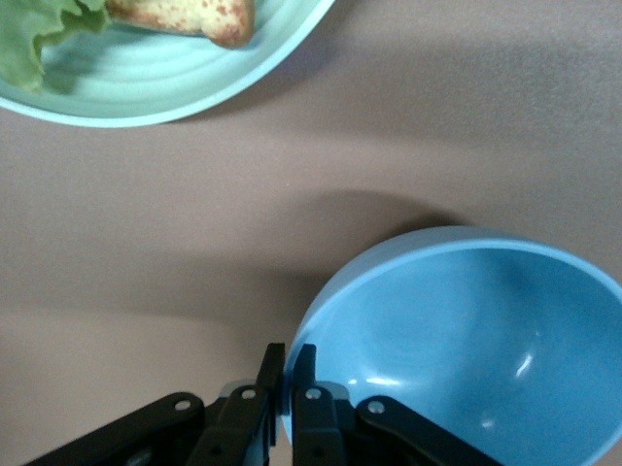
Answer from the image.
When you look at this photo, can you tell me which of the two, the blue bowl located at x=466, y=341 or the surface at x=482, y=236, is positioned farther away from the camera that took it? Reply in plain English.
The blue bowl located at x=466, y=341 is the farther one.
